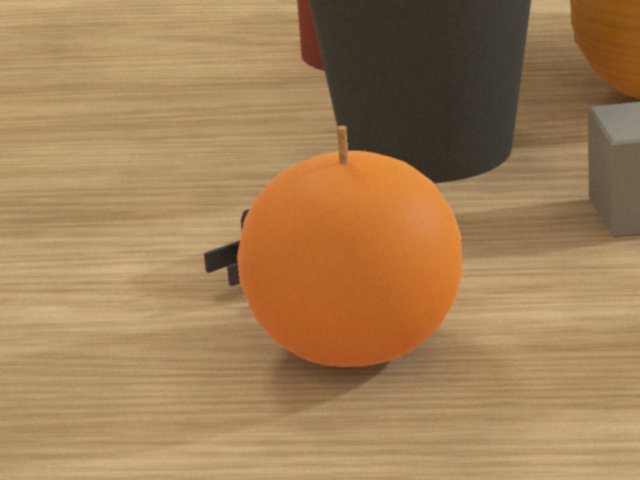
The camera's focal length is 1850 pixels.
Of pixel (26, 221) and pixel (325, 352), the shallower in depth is pixel (325, 352).
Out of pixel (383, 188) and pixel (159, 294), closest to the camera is pixel (383, 188).
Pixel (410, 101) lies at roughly 608 mm from the camera.
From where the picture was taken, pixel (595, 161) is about 587 mm away.
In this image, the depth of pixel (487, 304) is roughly 539 mm.
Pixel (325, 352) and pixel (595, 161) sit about 140 mm from each other.
